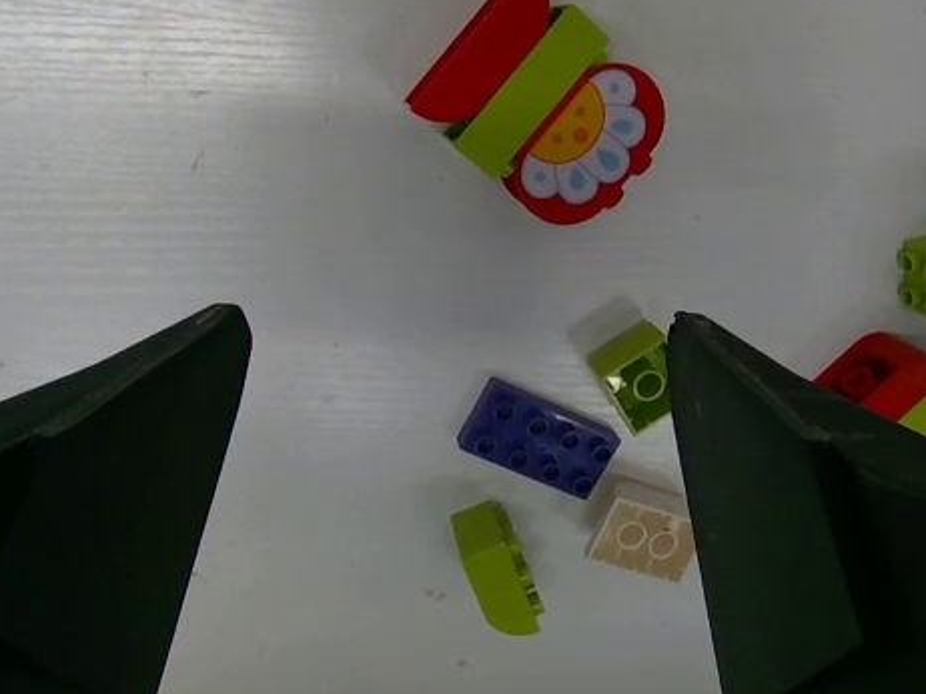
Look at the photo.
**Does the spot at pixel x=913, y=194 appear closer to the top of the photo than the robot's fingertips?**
yes

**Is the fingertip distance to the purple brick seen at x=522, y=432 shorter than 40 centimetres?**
yes

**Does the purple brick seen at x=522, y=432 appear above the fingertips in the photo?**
no

